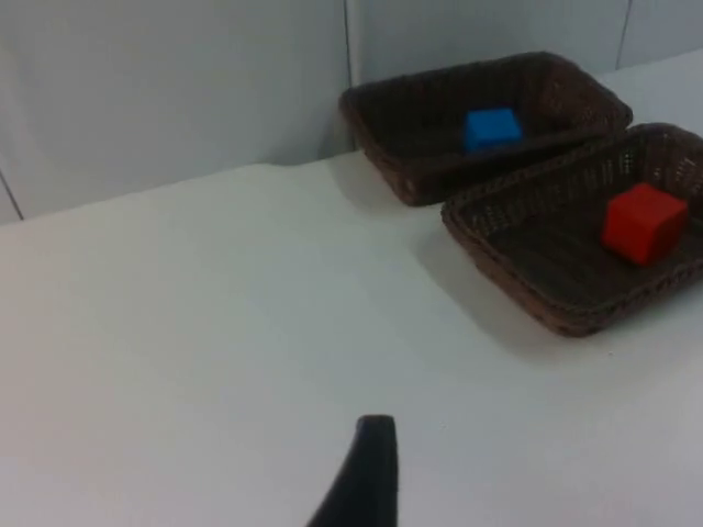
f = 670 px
Q: Before I do anything, I need to know how wide the red cube seen at (x=645, y=222) is.
A: It's about 7.2 cm across.
Q: I need the width of the blue cube seen at (x=491, y=129).
A: 5.6 cm or so.
Q: Compare the depth of the blue cube seen at (x=491, y=129) and the red cube seen at (x=645, y=222); which is closer to the camera?
A: Should be the red cube.
